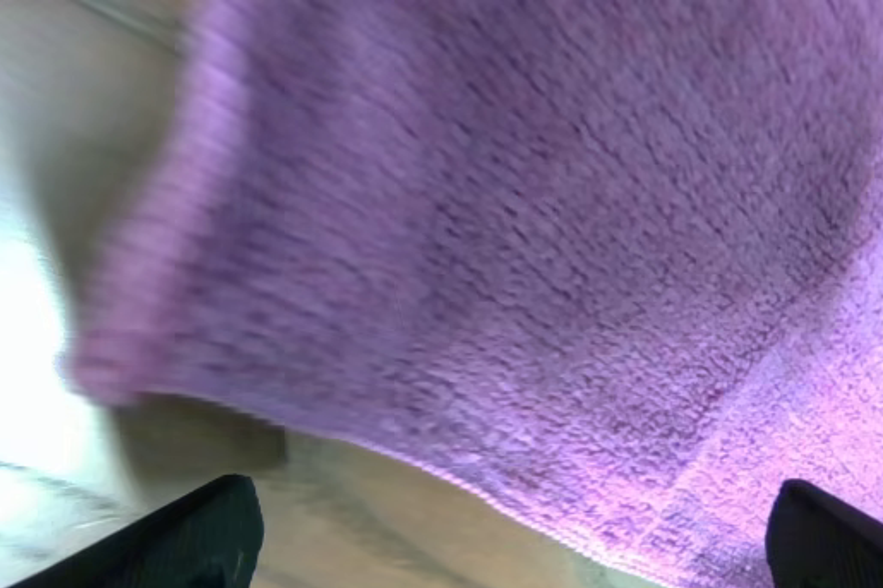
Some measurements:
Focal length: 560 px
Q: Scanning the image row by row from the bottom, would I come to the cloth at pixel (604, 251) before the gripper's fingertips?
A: no
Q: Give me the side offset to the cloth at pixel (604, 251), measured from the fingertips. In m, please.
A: 0.020 to the right
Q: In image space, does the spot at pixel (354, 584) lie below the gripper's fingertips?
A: yes
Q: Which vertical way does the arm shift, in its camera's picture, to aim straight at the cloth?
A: up
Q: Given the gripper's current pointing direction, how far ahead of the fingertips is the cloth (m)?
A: 0.037
